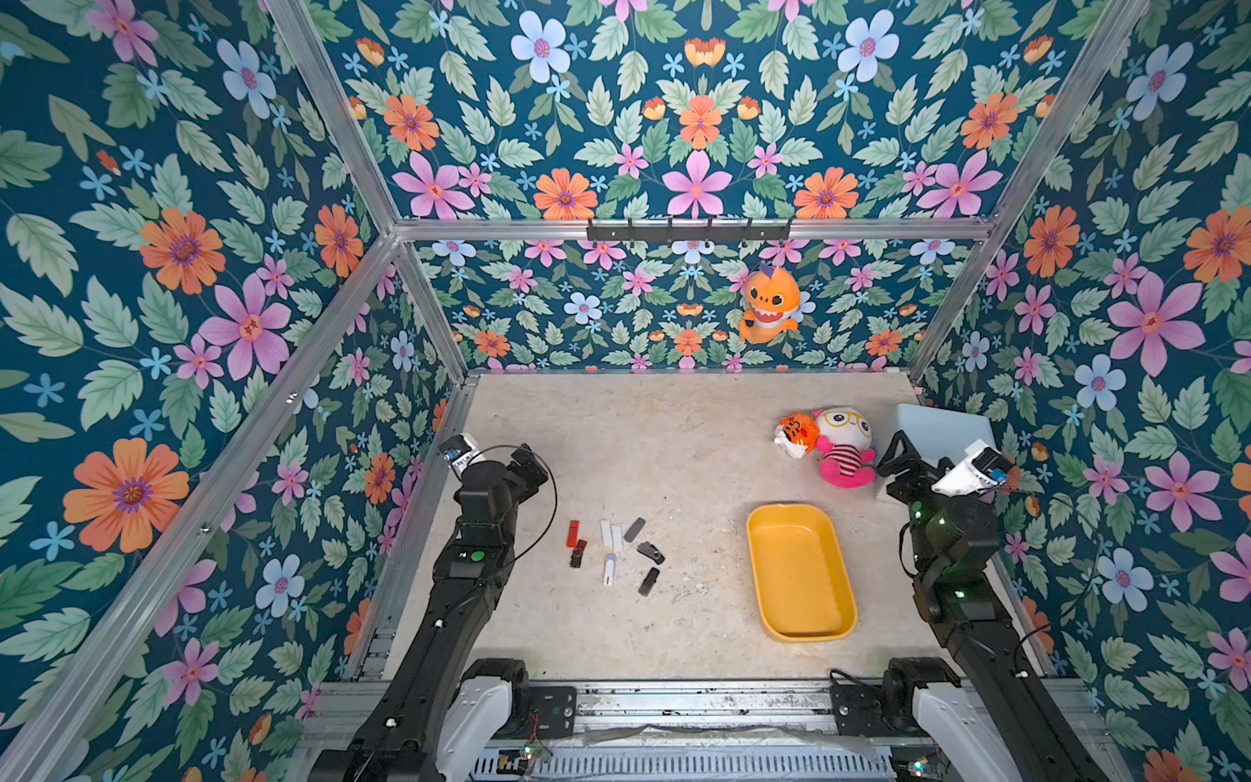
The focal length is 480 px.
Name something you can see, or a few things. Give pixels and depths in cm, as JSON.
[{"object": "orange dinosaur plush toy", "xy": [773, 299], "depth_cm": 98.3}, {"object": "orange tiger plush toy", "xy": [796, 434], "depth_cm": 102.7}]
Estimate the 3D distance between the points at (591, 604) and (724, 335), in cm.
68.9
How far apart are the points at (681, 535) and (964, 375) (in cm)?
74.0
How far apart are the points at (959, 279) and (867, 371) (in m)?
0.298
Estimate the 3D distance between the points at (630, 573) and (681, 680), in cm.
20.2
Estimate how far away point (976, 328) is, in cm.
104.1
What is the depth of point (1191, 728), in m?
0.623
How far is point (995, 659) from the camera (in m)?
0.512
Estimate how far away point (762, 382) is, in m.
1.216
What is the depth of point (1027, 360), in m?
0.897
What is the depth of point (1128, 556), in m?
0.709
